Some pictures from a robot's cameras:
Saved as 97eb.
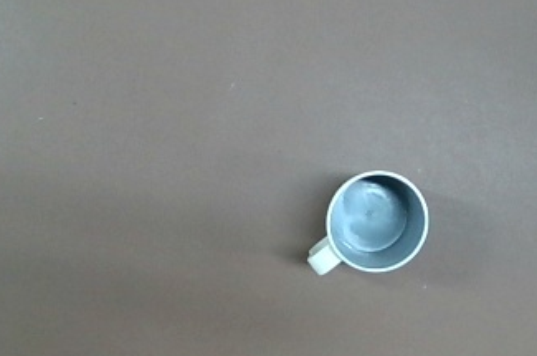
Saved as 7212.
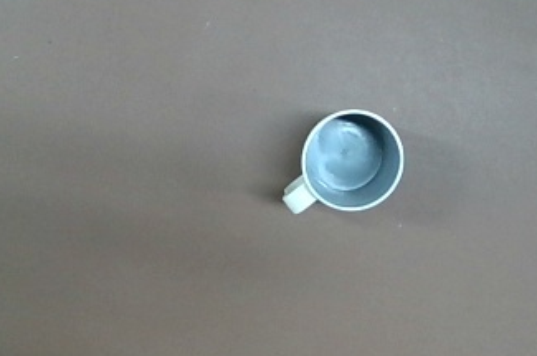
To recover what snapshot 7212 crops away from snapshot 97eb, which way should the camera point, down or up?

up

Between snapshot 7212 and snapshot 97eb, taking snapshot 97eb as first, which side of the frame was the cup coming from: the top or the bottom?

the bottom

